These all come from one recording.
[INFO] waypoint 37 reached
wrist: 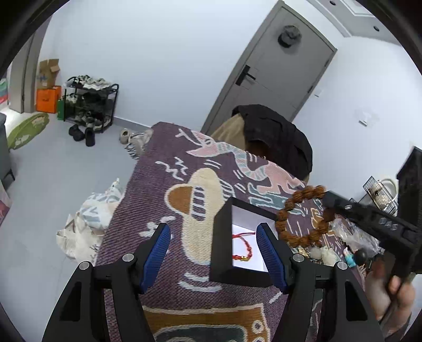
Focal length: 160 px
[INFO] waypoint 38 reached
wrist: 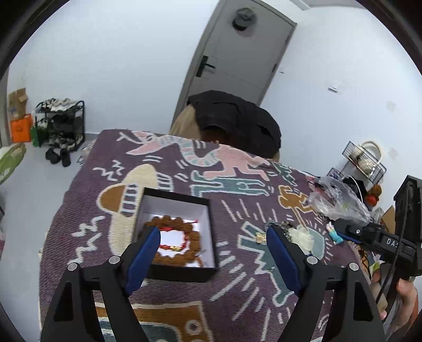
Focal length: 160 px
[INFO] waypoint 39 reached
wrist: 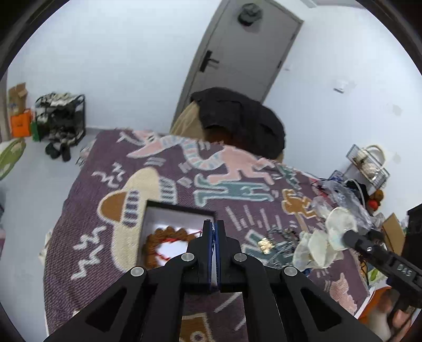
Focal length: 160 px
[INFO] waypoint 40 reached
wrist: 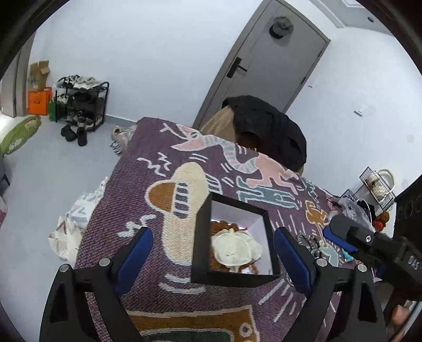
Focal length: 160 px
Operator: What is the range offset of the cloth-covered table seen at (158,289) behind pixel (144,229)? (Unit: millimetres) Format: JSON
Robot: {"estimate_mm": 48}
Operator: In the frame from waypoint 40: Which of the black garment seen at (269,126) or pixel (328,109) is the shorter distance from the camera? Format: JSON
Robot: {"estimate": "black garment seen at (269,126)"}
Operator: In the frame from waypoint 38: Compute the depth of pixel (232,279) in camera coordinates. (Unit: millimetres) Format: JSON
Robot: {"estimate_mm": 216}
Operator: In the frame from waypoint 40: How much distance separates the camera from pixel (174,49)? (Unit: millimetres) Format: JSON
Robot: {"estimate_mm": 1070}
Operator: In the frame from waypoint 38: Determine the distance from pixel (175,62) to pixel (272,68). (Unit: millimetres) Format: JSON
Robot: {"estimate_mm": 1027}
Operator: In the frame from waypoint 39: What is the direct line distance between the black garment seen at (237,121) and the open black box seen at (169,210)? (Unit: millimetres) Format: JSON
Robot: {"estimate_mm": 530}
